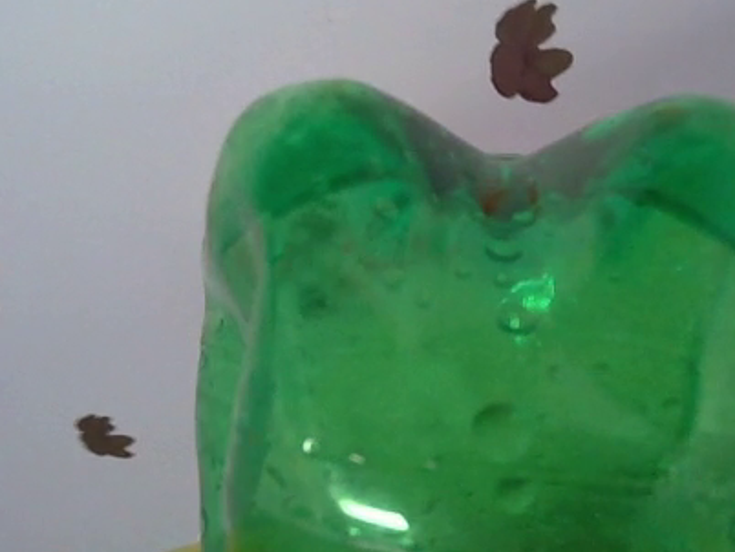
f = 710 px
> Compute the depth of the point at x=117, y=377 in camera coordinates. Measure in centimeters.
40.5 cm
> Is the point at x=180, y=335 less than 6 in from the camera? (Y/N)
N
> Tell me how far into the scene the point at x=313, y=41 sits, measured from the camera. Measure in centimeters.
27.8 cm
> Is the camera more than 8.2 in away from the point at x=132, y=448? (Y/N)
Y
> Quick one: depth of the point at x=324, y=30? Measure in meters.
0.275 m
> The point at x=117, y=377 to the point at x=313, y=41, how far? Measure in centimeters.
22.7 cm
